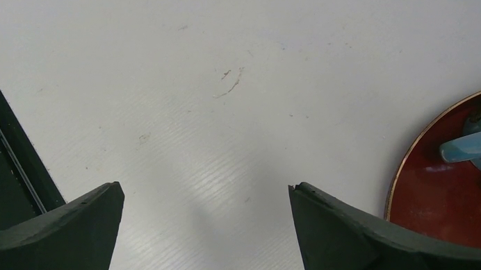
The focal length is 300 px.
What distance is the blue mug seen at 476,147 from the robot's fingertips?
23.1cm
